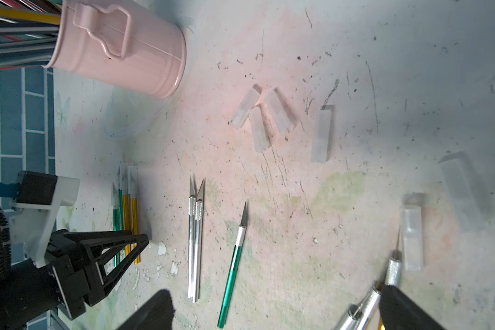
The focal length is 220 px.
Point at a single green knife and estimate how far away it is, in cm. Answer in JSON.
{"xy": [233, 270], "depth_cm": 23.5}
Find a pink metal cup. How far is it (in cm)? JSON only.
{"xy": [125, 42], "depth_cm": 21.9}
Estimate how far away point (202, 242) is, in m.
0.268
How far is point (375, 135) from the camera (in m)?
0.165
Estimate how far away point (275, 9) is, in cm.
21.0
